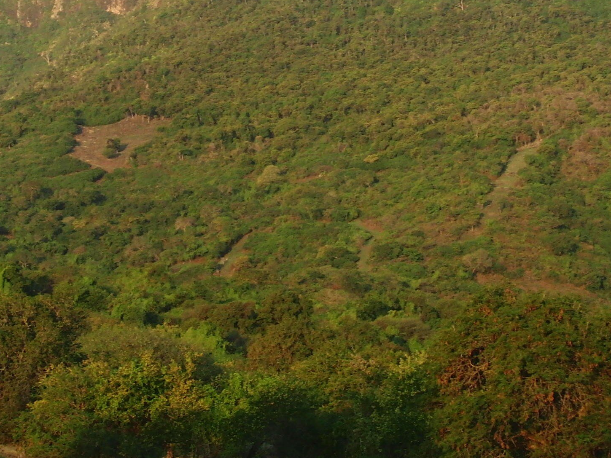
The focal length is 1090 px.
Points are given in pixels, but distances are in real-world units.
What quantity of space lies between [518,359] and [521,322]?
141 centimetres

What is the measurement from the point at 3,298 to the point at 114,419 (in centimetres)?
1857

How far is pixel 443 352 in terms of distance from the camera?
33.8 m

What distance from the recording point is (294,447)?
42268 mm

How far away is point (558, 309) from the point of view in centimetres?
3267

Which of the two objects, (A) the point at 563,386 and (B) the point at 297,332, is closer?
(A) the point at 563,386

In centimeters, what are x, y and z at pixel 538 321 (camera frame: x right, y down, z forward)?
(640, 256, 3208)

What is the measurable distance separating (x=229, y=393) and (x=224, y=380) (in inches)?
198

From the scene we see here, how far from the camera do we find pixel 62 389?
1626 inches

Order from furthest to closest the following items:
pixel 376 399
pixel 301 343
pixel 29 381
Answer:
pixel 301 343 > pixel 29 381 > pixel 376 399

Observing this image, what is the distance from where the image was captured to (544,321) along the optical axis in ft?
105

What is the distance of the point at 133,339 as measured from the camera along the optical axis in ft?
186

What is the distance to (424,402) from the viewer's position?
36219 millimetres

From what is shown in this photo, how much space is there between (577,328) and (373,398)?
9.73m

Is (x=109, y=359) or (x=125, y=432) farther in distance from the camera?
(x=109, y=359)

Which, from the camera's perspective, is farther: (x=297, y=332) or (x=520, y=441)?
(x=297, y=332)

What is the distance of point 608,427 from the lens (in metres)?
30.0

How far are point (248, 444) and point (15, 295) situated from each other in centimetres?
2146

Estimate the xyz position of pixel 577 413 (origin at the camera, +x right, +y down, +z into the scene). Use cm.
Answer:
(710, 487, 3095)

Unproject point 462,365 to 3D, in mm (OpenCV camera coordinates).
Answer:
(4445, 3927, 33083)

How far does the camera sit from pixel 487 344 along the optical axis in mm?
32694

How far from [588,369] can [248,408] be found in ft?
45.2

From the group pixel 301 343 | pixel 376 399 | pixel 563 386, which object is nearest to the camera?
pixel 563 386
